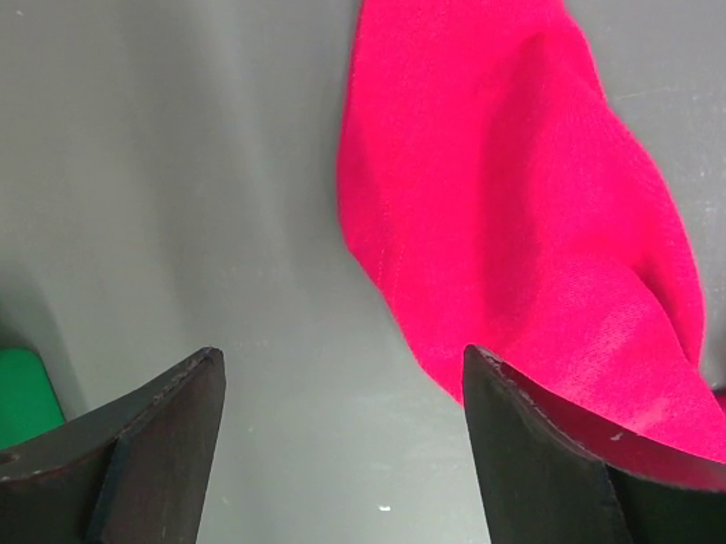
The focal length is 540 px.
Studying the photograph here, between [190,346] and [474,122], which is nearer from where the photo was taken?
[474,122]

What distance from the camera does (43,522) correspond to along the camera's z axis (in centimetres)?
5.9

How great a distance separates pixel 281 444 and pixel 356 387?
1.63 inches

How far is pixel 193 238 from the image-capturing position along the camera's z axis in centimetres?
18.5

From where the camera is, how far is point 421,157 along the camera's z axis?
170mm

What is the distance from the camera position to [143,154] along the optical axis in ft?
0.576

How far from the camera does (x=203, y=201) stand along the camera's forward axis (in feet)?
0.591

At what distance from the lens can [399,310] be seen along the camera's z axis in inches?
7.14

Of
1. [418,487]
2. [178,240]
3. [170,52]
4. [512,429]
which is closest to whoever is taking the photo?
[512,429]

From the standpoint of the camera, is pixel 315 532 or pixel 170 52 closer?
pixel 170 52

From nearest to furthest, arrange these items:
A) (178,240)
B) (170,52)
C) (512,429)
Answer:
(512,429) → (170,52) → (178,240)

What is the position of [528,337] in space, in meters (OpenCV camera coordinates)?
(0.050, 0.020, 0.167)

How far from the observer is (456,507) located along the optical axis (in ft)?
0.726

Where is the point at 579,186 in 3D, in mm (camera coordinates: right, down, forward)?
(63, -25, 160)

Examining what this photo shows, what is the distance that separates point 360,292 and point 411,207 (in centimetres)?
3.5

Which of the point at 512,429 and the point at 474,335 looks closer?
the point at 512,429

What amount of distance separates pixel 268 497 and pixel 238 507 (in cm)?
1.5

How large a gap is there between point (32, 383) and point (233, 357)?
0.251 feet

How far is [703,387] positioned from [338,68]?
14.9 centimetres

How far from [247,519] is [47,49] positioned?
0.639ft

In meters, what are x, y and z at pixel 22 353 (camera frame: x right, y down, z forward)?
(-0.130, 0.031, 0.198)

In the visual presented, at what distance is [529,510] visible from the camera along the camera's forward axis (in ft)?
0.311

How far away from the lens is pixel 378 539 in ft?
0.754
